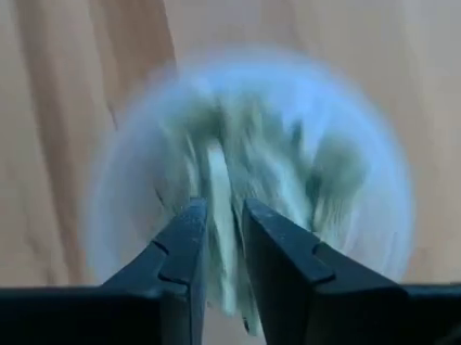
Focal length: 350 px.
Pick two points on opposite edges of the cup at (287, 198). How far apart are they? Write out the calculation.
Real size ≈ 17.6 cm
Opposite edges: (109, 138), (412, 240)
Size in pixels = √((412 - 109)² + (240 - 138)²) = 320 px
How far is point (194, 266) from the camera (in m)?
0.066
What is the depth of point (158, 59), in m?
0.198
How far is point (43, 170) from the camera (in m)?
0.200
